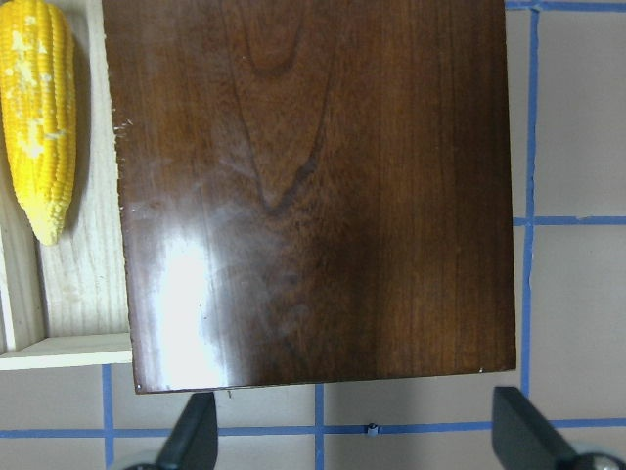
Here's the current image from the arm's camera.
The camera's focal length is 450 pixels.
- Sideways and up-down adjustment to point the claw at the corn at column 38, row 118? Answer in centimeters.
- Needs 21.7 centimetres left and 12.3 centimetres up to point at the corn at column 38, row 118.
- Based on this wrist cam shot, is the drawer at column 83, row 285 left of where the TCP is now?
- Yes.
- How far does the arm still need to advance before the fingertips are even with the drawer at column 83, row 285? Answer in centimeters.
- 23.0 centimetres from the fingertips.
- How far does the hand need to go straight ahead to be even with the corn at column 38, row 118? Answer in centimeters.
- I'd say 18.4 centimetres.
